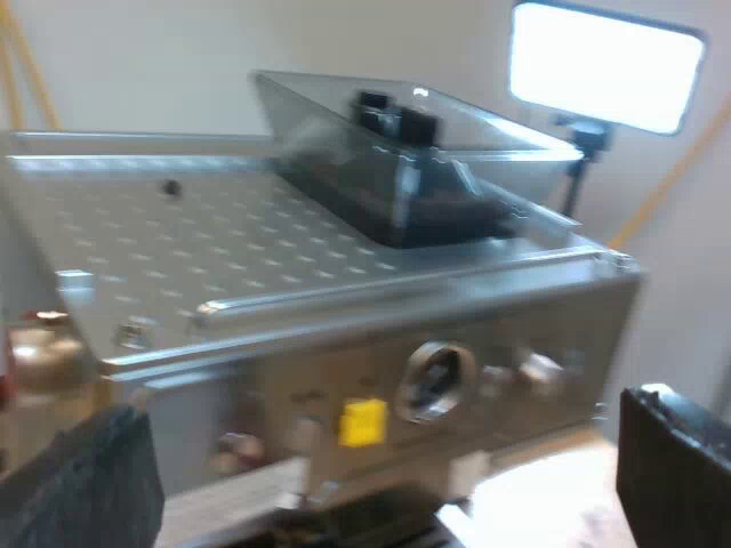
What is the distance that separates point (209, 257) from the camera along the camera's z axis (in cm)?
31.1

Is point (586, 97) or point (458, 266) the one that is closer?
point (458, 266)

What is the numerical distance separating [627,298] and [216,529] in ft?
0.84

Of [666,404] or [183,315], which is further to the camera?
[183,315]

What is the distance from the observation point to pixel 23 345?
256mm

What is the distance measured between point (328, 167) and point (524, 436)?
19.0 centimetres

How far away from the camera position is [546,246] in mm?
401

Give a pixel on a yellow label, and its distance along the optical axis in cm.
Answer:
[363, 420], 30.2 cm

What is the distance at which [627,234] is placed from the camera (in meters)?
1.32

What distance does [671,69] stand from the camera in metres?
0.81

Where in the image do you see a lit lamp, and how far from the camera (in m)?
(605, 69), 0.847 m

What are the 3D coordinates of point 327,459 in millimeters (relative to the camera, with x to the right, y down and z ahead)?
(-21, 74, 304)

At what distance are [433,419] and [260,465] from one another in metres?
0.10

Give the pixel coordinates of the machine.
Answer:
(343, 297)

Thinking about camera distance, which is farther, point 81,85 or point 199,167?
point 81,85

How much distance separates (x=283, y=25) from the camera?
2.739 ft

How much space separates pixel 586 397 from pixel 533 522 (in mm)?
294

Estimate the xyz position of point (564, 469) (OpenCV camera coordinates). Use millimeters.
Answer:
(205, 193, 751)

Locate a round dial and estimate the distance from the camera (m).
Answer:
[436,379], 0.329 m

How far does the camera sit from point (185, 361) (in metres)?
0.24

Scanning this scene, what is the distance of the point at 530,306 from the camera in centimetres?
34.6
